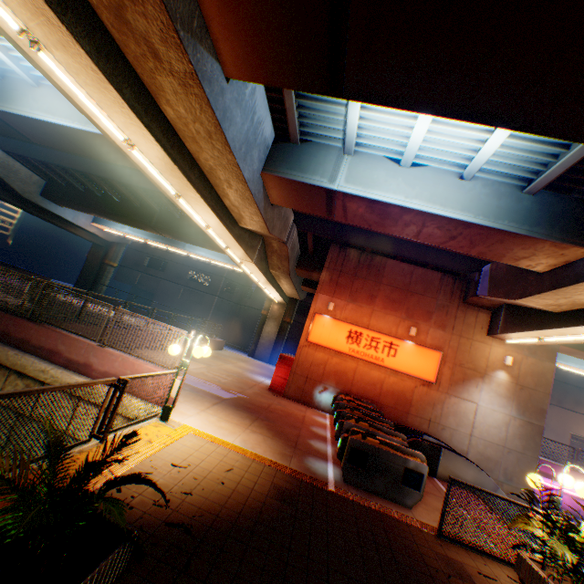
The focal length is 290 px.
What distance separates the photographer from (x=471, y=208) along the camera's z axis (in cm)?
845

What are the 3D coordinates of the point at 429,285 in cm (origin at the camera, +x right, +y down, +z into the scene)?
(736, -37, 1566)

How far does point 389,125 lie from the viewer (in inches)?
314

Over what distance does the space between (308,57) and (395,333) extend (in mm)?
13043

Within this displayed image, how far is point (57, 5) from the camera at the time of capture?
165 inches

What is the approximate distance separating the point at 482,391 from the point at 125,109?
17533 millimetres

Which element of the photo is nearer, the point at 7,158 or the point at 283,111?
the point at 283,111

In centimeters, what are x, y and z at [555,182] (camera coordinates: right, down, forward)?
(717, -297, 795)

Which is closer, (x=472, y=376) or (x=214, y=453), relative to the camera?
(x=214, y=453)

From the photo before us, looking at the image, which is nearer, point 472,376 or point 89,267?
point 472,376

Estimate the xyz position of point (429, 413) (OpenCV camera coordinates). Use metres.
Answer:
(6.78, 6.02, 14.42)

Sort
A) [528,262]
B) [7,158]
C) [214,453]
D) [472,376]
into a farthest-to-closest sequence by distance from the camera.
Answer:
[7,158], [472,376], [528,262], [214,453]

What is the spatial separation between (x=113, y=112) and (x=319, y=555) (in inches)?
352

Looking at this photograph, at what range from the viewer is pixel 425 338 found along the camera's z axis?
15.1 meters

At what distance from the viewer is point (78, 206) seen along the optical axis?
23812mm

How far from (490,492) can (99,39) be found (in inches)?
436

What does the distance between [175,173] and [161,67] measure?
2976mm

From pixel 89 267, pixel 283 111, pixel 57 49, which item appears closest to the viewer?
pixel 57 49

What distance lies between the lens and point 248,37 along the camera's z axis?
518cm

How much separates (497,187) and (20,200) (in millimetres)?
32455

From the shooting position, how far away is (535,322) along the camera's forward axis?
1148cm

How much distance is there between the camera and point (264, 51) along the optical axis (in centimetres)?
533

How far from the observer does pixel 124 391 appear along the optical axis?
5.57m
